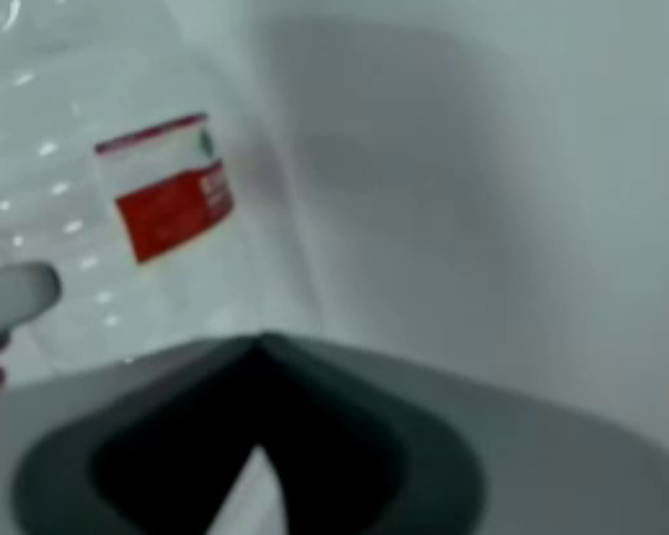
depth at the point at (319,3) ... 12.4 inches
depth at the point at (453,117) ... 13.1 inches
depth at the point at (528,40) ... 11.1 inches
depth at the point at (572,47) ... 10.8 inches
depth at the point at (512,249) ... 14.8 inches
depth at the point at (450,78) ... 12.5 inches
